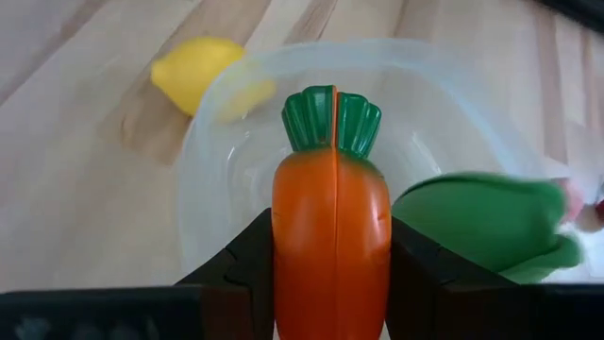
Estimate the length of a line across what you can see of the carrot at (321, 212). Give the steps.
True span ≈ 3.2 cm
Endpoints: (272, 212), (390, 212)
Span in pixels = 390 - 272 = 118 px
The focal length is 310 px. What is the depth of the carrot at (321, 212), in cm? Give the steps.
Distance = focal length × true span / span in pixels = 310 × 3.2 / 118 = 8.4 cm
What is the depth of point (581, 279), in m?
0.202
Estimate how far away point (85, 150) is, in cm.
15.4
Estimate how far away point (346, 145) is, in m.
0.091
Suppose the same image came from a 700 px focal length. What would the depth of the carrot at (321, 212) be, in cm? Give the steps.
Distance = focal length × true span / span in pixels = 700 × 3.2 / 118 = 19.0 cm
